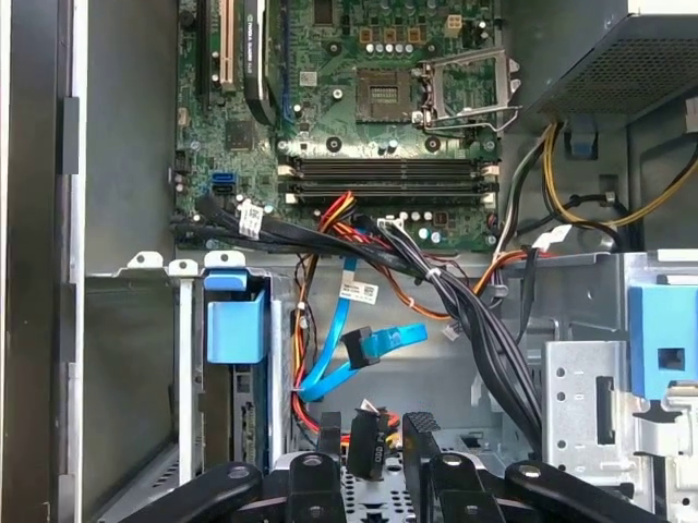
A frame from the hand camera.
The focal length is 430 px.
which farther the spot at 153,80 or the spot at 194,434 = spot at 153,80
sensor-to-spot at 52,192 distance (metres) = 0.168
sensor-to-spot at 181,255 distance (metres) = 0.332
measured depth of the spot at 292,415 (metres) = 0.245
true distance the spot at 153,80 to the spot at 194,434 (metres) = 0.231
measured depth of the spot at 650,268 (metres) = 0.180
